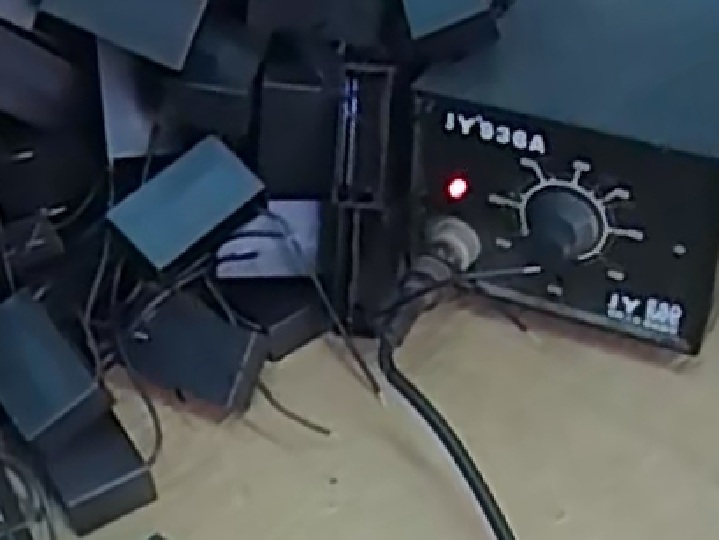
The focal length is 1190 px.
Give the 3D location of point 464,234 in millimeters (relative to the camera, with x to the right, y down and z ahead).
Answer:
(38, -13, 432)

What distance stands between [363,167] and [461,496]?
0.399 feet

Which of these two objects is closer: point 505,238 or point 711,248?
point 711,248

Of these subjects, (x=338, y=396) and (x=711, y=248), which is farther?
(x=338, y=396)

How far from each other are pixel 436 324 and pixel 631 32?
0.129 meters

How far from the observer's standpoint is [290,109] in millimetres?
415

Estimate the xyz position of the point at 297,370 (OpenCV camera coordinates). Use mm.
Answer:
(-23, 37, 441)

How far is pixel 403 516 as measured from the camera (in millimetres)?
387

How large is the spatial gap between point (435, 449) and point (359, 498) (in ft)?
0.106

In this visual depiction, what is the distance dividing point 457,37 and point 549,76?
0.035 m

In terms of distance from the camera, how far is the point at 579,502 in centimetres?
38.6

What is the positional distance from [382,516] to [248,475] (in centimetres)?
4.9

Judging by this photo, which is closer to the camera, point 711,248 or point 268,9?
point 711,248

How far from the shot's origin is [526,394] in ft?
1.396

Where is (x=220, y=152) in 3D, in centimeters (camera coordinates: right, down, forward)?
(-4.8, -4.0, 41.3)

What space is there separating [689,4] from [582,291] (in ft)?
0.400

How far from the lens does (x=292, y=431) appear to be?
415 millimetres

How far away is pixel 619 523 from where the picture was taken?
0.379m

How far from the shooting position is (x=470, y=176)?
41.9cm

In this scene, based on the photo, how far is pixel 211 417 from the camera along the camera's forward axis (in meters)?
0.421

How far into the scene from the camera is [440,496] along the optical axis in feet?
1.284
